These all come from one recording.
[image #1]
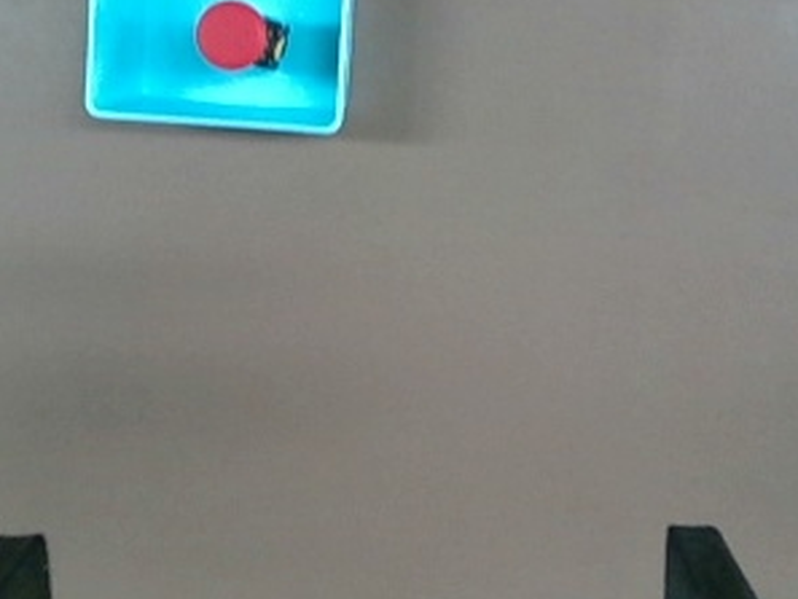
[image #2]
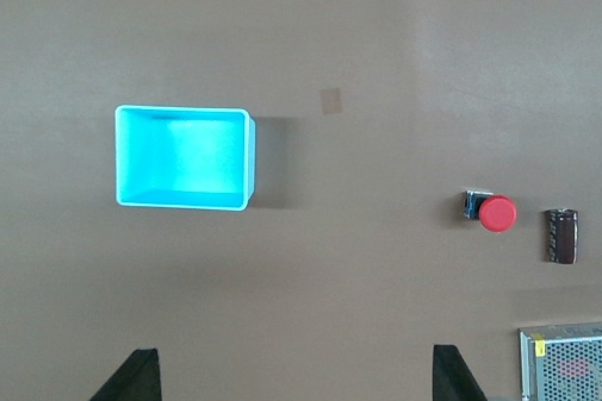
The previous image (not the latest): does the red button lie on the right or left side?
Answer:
left
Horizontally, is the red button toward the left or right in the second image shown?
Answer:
right
